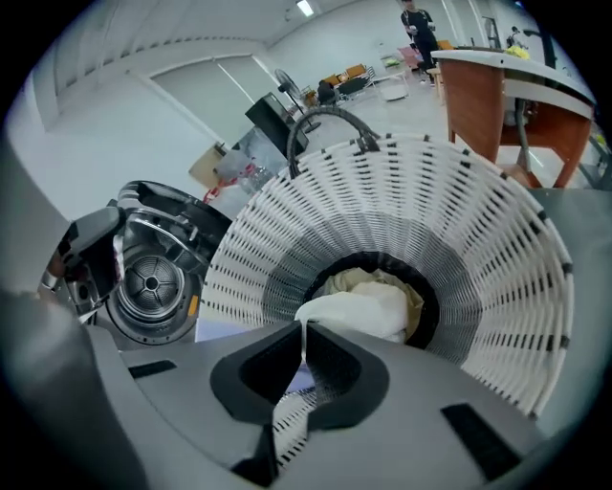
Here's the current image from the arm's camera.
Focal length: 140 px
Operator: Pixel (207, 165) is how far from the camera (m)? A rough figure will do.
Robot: 1.3
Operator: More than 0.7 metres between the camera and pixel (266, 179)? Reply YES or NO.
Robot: YES
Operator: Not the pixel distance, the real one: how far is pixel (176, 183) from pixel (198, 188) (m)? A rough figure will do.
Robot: 0.2
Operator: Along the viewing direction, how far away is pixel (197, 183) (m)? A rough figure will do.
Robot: 1.2
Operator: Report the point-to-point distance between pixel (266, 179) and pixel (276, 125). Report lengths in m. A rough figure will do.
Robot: 1.3
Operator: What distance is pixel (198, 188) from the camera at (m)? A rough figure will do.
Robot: 1.3
